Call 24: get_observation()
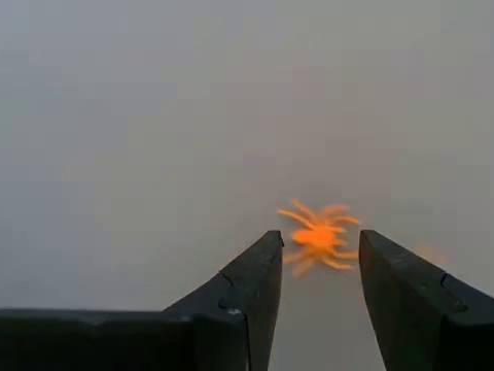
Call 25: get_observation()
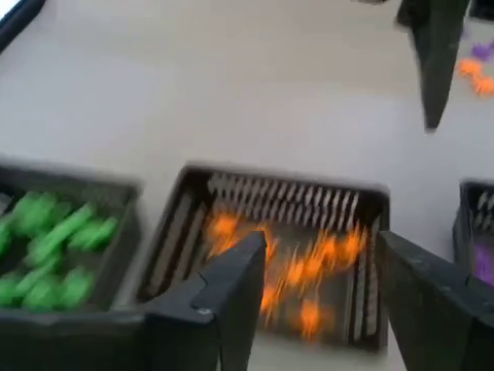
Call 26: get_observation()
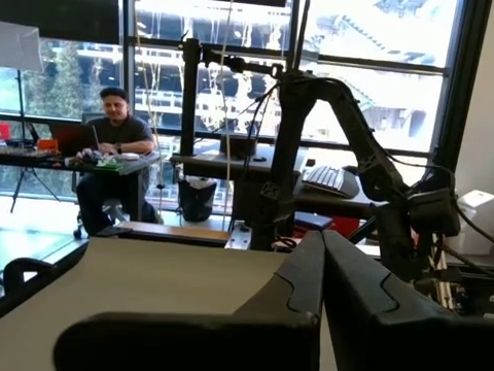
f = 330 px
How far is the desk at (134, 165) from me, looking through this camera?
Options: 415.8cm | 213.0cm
213.0cm
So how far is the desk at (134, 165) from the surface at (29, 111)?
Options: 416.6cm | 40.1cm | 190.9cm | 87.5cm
190.9cm
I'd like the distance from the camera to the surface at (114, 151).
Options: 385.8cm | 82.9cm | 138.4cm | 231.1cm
231.1cm
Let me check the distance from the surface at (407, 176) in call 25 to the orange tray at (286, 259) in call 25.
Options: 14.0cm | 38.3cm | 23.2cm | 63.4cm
14.0cm
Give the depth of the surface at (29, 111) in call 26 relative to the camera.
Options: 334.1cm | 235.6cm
334.1cm
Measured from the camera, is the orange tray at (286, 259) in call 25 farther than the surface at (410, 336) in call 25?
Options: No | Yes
Yes
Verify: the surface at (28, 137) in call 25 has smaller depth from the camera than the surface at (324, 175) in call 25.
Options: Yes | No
No
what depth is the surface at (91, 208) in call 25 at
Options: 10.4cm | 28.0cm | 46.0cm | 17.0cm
28.0cm
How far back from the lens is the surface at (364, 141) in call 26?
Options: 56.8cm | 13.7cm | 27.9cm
56.8cm
